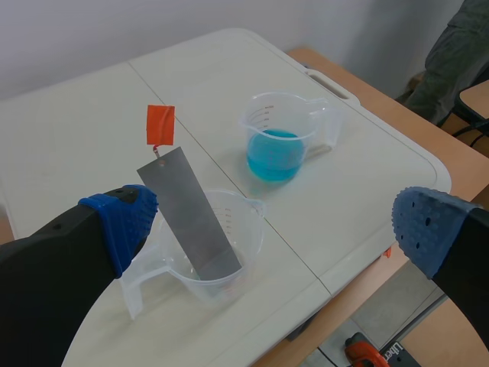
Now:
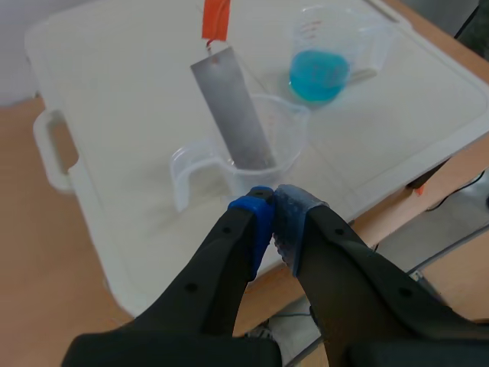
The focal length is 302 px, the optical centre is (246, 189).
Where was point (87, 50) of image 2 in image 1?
[37, 137]
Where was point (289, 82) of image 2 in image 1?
[247, 164]
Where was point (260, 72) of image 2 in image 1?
[217, 153]
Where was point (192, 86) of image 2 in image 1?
hidden
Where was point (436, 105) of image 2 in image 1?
[391, 179]
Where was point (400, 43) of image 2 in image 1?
[351, 119]
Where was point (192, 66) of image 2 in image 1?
[138, 170]
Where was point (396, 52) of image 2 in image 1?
[348, 127]
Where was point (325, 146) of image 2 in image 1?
[288, 230]
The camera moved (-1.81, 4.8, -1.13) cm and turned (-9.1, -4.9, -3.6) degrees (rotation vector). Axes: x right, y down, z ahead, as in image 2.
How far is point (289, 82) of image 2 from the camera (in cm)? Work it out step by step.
Match in image 1: (247, 164)
Lens distortion: small
With the camera's turn undone = (247, 164) rotated by (9.1, 4.9, 3.6) degrees = (276, 115)
Disparity in y = 115 − 82 = 33 px
Pixels from centre = 115 − 189 = -74 px
Depth = (focal length × move down − pixels from centre × move ahead) ÷ disparity = (302 × 4.8 − (-74) × (-1.13)) ÷ 33 = (1449.6 − 83.62) ÷ 33 = 1365.98 ÷ 33 = 41.4 cm
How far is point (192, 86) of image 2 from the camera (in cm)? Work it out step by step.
Match in image 1: hidden, so can't triangulate
Estimated depth ≈ 41.3 cm
